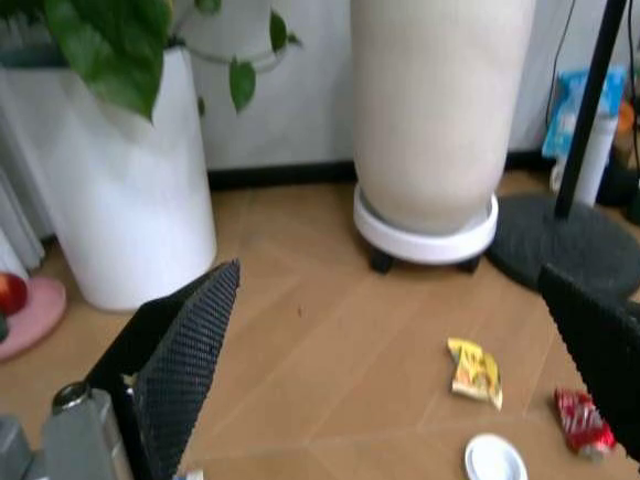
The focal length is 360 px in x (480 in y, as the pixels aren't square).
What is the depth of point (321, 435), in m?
0.625
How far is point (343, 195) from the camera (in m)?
1.234
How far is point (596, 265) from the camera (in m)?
0.868
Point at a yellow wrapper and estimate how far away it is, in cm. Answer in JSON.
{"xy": [476, 371], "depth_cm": 69.0}
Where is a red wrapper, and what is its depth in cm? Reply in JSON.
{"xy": [579, 422], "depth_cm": 58.5}
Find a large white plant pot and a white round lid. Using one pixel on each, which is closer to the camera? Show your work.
Large white plant pot: at (426, 109), depth ≈ 71.2 cm
White round lid: at (494, 468), depth ≈ 56.4 cm
Compare the depths: 56.4 < 71.2
Closer: white round lid
